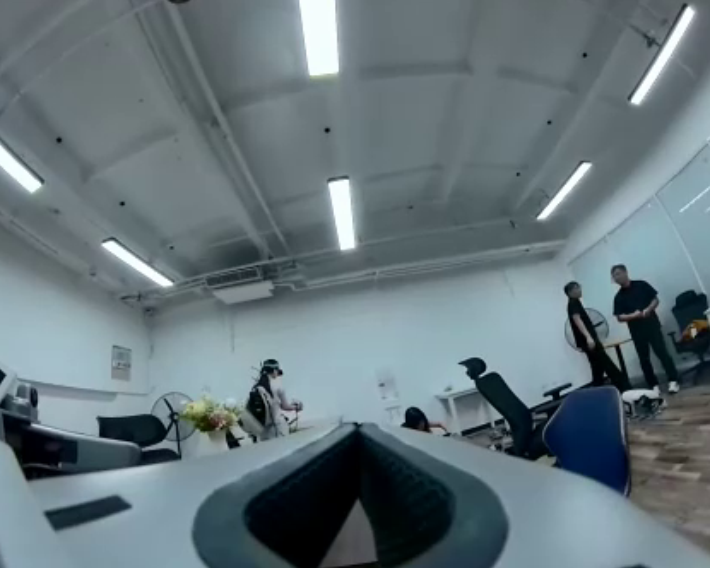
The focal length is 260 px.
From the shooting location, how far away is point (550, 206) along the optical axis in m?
2.932

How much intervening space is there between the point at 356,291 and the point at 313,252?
1107 mm

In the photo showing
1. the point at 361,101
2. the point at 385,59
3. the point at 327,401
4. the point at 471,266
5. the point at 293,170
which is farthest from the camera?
the point at 471,266

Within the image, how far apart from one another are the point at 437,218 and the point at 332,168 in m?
2.145

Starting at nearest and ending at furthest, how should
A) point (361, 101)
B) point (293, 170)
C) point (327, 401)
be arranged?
point (361, 101) → point (293, 170) → point (327, 401)

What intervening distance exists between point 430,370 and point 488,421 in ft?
3.827

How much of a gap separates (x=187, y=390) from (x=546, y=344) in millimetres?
5900

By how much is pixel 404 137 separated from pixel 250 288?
287.0 cm

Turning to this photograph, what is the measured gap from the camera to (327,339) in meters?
3.836

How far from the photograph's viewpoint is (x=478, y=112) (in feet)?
7.779

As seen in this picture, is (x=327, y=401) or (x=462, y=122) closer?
(x=462, y=122)

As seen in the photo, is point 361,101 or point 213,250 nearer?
point 361,101

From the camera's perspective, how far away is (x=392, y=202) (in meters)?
3.789

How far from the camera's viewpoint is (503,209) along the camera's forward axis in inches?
163.68

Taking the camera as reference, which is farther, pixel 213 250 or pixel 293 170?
pixel 213 250

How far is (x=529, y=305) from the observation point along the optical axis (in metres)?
3.865

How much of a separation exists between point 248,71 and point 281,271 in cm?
255.7

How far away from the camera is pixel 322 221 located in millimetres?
3730

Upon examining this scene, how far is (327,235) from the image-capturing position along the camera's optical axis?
13.270 ft

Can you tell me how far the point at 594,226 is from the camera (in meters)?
3.245

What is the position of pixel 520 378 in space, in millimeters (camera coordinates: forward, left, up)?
(3401, -2544, -1449)

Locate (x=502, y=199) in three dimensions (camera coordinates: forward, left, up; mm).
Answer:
(4103, -2597, 1523)

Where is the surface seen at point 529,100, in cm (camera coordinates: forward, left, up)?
(235.4, -204.9, 221.5)
